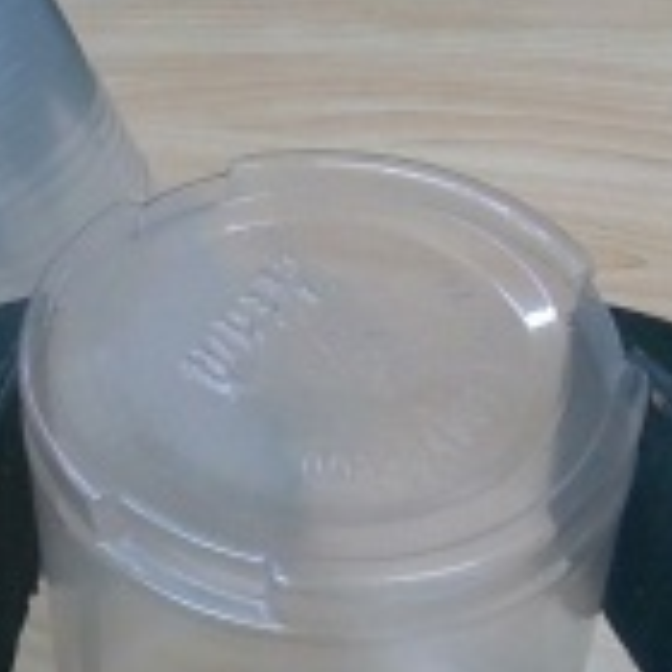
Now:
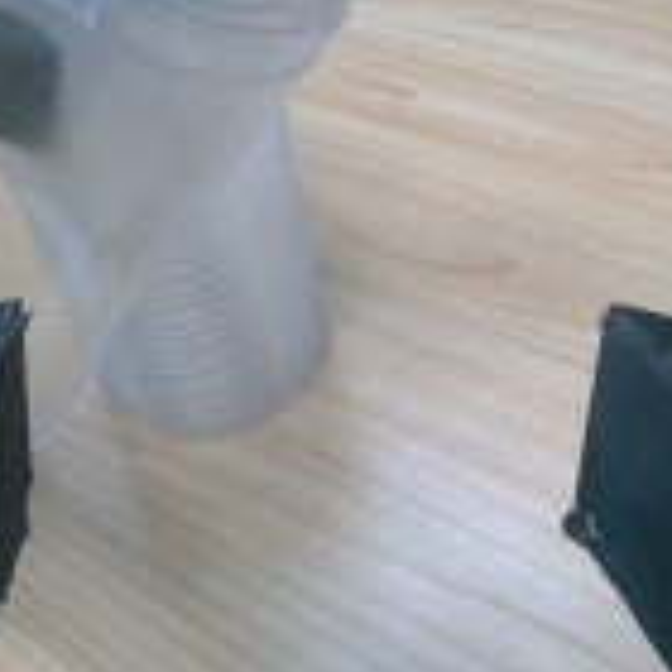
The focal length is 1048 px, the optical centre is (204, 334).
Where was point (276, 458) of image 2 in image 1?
hidden
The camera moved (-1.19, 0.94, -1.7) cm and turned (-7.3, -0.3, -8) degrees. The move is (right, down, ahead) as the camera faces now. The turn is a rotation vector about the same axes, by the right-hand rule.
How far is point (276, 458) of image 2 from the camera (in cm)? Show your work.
In image 1: hidden, so can't triangulate
Depth ≈ 28.4 cm
